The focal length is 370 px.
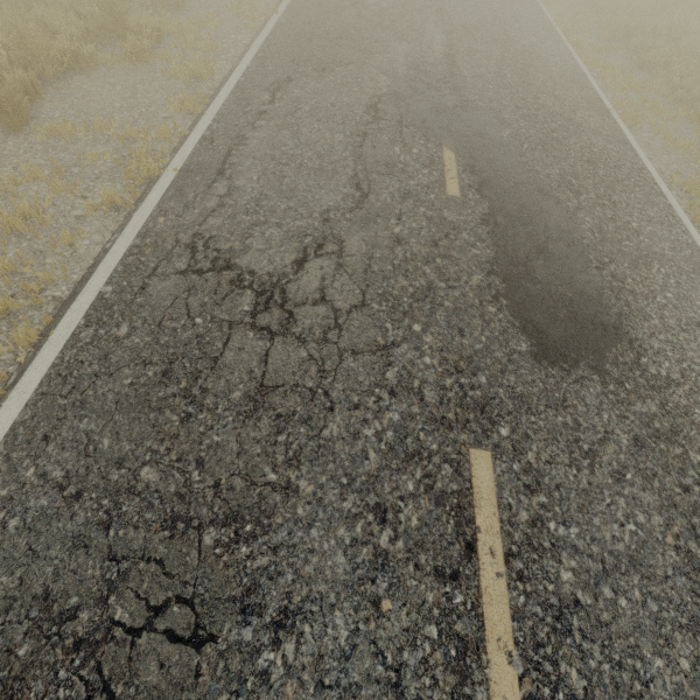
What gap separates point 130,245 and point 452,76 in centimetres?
691

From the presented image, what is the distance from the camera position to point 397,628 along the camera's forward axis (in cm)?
227

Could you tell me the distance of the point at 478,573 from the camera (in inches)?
97.9

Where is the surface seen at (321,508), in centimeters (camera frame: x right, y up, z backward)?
(-20, -110, -260)

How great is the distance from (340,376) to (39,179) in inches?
180

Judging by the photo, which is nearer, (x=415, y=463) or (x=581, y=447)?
(x=415, y=463)

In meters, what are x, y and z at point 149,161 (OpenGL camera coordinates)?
(-2.49, 2.34, -4.61)

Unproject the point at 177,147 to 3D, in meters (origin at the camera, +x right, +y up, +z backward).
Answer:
(-2.36, 2.77, -5.09)

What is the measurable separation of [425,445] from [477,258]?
7.95 ft

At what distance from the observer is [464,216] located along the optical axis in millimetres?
4745

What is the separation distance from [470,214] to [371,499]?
12.4ft

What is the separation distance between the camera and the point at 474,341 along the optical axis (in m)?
3.61

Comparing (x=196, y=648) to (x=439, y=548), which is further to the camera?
(x=439, y=548)

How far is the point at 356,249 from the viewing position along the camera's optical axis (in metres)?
4.16

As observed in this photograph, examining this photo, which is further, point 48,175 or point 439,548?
point 48,175

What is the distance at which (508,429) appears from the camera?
3122 millimetres

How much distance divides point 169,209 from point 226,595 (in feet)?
12.9

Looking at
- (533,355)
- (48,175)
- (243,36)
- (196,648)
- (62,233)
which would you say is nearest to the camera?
(196,648)

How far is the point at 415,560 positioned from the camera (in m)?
2.48

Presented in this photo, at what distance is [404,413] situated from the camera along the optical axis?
10.1 ft

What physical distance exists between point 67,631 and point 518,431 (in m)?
3.32

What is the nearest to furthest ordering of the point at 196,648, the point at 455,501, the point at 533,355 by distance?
the point at 196,648 < the point at 455,501 < the point at 533,355

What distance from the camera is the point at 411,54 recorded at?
304 inches
